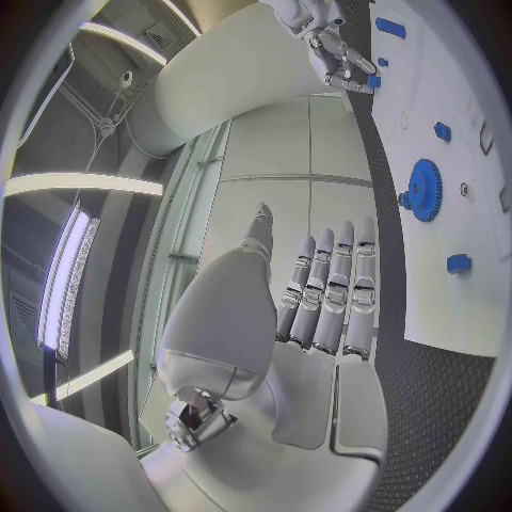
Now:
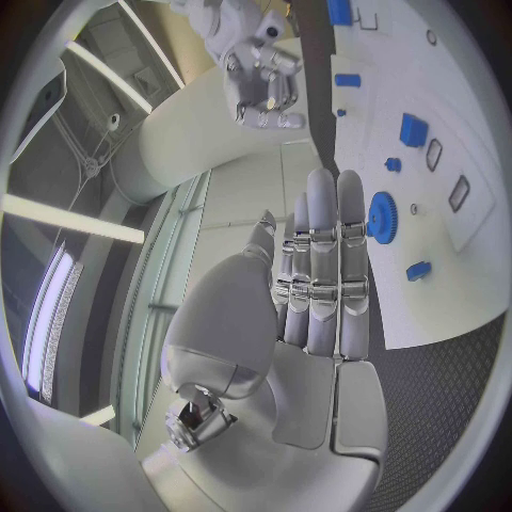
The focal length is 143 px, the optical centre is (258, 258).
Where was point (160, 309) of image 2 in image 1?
[180, 259]
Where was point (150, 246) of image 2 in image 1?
[170, 199]
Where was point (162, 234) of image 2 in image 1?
[182, 186]
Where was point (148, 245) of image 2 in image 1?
[168, 198]
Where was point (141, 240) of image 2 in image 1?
[160, 193]
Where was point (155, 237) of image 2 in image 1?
[174, 189]
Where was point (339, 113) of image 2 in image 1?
[380, 62]
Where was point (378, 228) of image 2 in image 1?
[419, 201]
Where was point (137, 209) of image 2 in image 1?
[155, 162]
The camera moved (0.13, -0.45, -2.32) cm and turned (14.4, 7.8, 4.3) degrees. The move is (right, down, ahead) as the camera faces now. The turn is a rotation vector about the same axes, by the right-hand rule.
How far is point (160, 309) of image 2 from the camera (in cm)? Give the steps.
Match in image 1: (180, 259)
Lens distortion: too large to triangulate
Depth by eye ≈ 147.7 cm
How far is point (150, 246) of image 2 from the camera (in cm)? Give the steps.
Match in image 1: (170, 199)
Lens distortion: too large to triangulate
Depth by eye ≈ 146.8 cm
